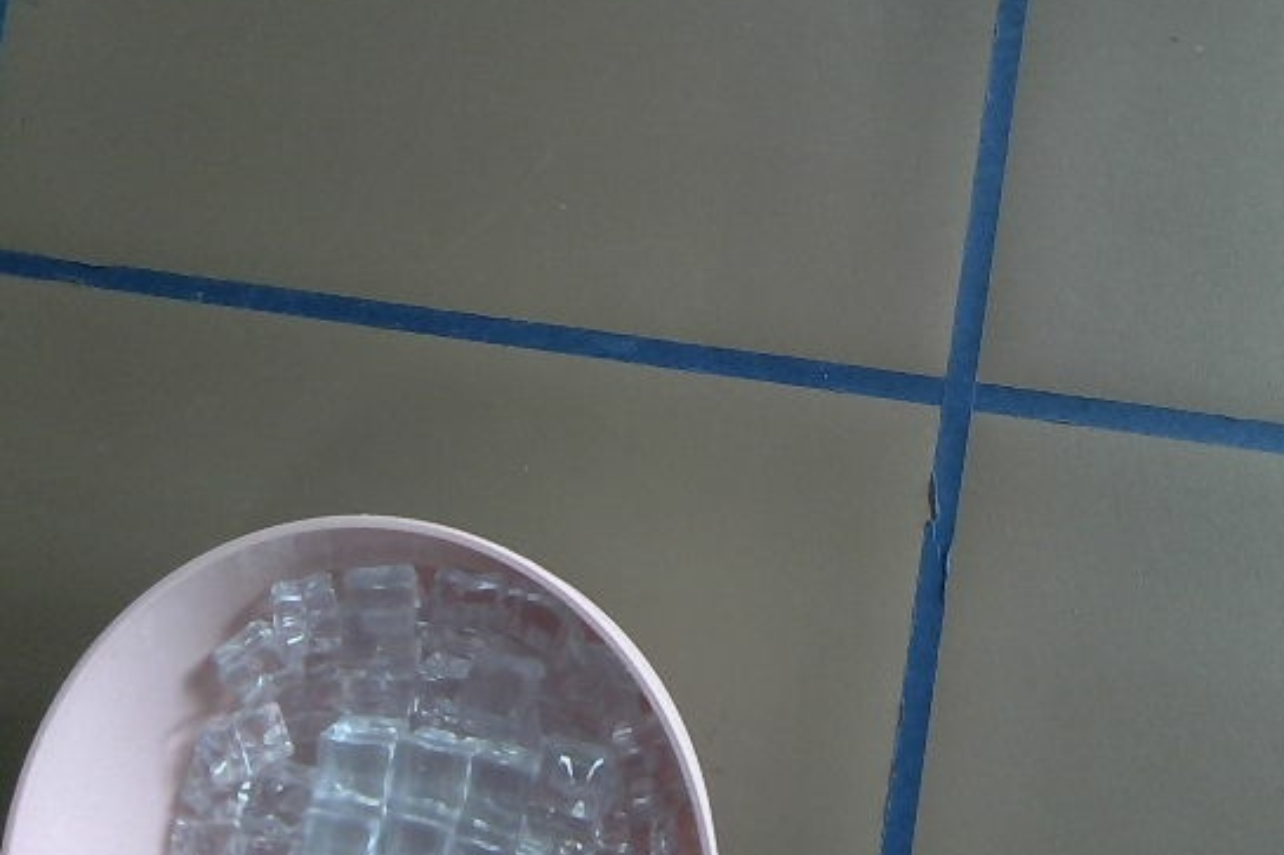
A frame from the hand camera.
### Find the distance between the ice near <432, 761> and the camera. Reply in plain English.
Looking through the camera, the ice near <432, 761> is about 13.0 in away.

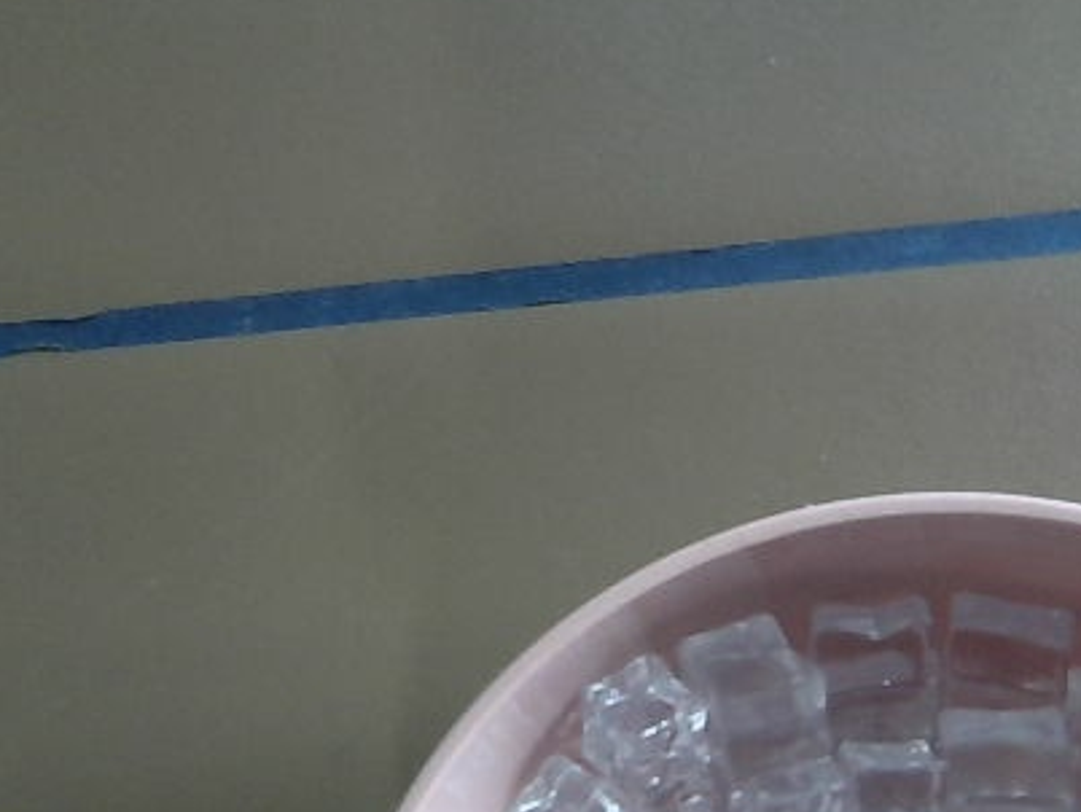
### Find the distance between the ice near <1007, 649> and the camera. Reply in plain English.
Looking through the camera, the ice near <1007, 649> is about 9.5 in away.

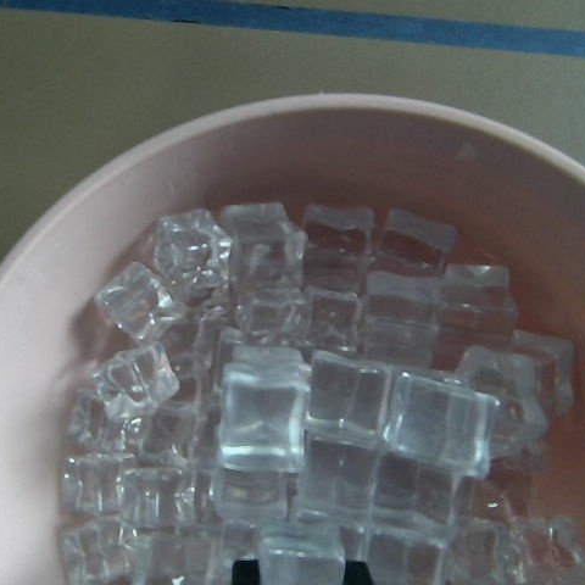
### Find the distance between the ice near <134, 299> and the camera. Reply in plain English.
Looking through the camera, the ice near <134, 299> is about 7.1 in away.

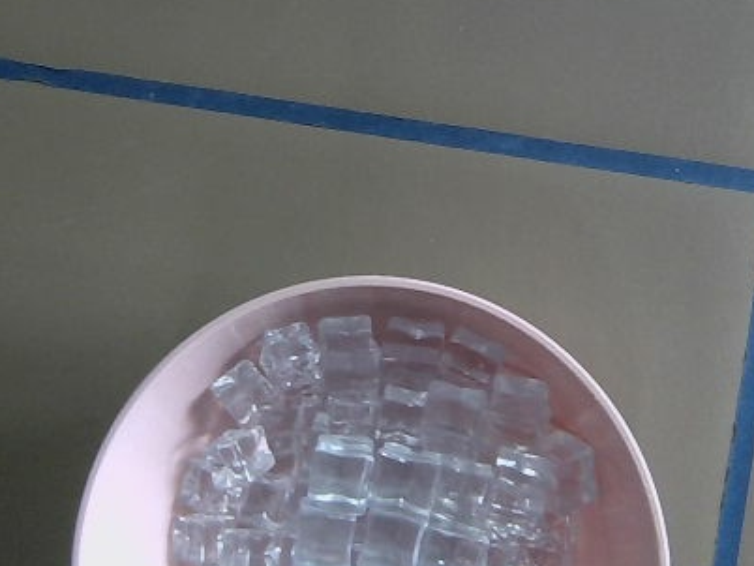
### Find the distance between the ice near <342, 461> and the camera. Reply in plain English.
Looking through the camera, the ice near <342, 461> is about 13.2 in away.

